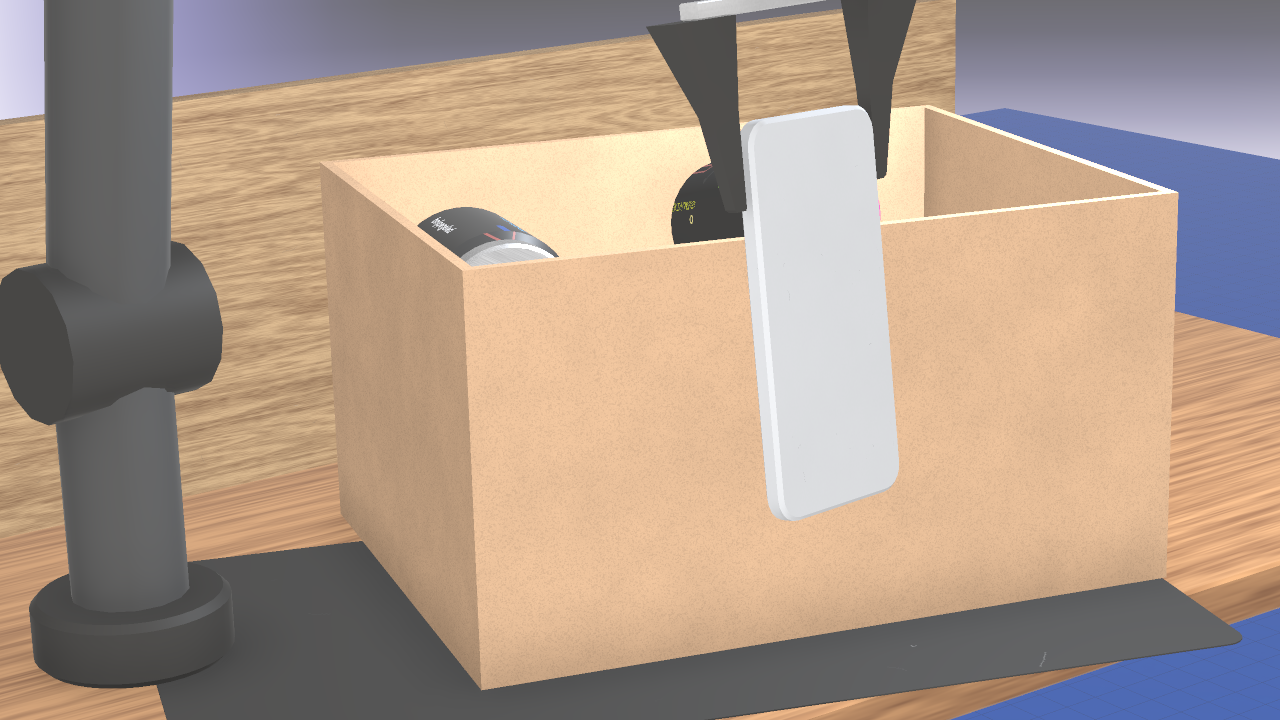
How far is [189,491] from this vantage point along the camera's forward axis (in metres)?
1.835

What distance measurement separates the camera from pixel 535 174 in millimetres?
1569

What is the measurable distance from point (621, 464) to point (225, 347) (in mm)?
594

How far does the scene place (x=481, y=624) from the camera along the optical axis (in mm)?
1305

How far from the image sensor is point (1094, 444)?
1.406 metres

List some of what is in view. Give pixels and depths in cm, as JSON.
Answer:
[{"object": "phone", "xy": [818, 310], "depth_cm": 92.3}]

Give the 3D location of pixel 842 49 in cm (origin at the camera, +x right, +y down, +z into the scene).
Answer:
(16.5, -25.3, 210.1)

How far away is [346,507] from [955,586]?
390 mm

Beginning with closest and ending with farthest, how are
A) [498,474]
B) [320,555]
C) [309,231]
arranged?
1. [498,474]
2. [320,555]
3. [309,231]

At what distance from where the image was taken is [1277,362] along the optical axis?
185.8 cm

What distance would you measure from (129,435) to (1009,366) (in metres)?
0.462

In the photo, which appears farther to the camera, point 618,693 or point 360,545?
point 360,545

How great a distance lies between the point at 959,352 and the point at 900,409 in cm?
4.4

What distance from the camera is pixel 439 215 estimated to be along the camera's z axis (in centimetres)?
145.5

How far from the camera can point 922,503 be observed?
4.519 feet

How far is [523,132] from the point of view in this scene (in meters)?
1.937

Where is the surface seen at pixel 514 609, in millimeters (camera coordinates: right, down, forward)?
(-64, 127, 1309)

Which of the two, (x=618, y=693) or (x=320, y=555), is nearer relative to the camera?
(x=618, y=693)
